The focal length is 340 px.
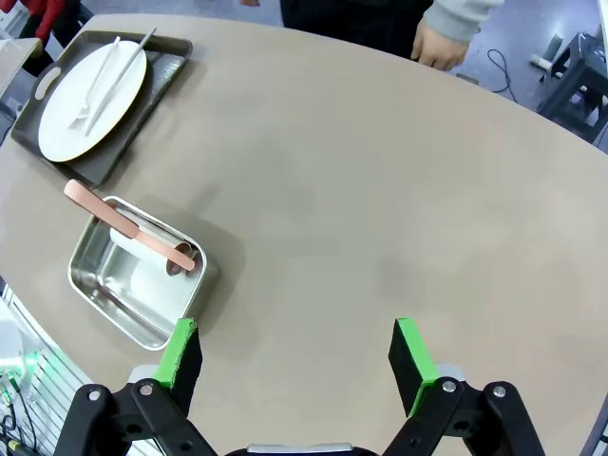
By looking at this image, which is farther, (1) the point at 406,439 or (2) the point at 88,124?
(2) the point at 88,124

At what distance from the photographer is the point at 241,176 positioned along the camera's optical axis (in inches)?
15.87

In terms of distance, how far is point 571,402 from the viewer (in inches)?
11.48

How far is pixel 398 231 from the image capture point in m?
0.364

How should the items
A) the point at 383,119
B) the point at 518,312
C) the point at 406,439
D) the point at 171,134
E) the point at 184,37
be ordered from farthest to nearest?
1. the point at 184,37
2. the point at 171,134
3. the point at 383,119
4. the point at 518,312
5. the point at 406,439

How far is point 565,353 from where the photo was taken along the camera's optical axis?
0.306 meters

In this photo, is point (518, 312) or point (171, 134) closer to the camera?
point (518, 312)

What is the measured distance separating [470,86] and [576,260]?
25.6cm

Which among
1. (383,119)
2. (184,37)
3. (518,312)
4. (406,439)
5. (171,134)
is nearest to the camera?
(406,439)

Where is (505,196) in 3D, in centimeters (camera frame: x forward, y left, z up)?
(35.1, -23.3, 4.5)

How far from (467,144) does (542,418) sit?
1.131 ft

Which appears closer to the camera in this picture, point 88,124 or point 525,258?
point 525,258

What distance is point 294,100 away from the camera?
41.2 cm

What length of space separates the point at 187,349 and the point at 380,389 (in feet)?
0.928

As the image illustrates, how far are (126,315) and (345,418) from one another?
0.961ft

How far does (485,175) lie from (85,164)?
55.8 centimetres

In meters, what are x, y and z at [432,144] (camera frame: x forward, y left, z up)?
(0.375, -0.149, 0.105)

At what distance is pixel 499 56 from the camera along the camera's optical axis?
125.1 centimetres

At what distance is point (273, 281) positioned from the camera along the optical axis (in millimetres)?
375

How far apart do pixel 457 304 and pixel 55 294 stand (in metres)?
0.545

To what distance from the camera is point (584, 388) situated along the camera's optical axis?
29.1 cm

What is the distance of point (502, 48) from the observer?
1254 millimetres

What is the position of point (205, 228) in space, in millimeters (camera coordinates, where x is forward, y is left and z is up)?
(398, 118, 8)
